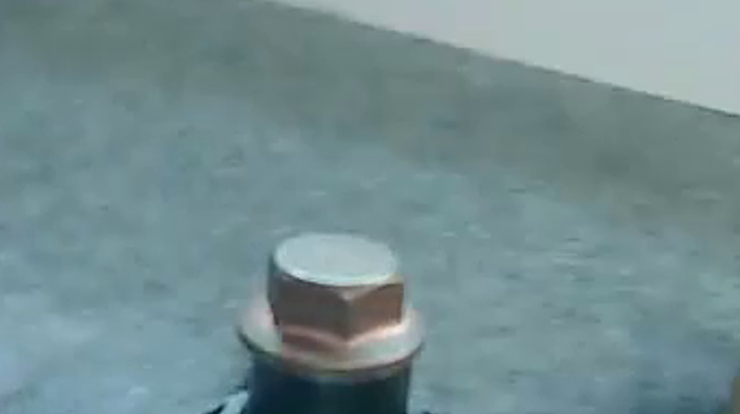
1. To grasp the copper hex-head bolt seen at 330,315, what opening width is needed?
Somewhere near 18 millimetres.
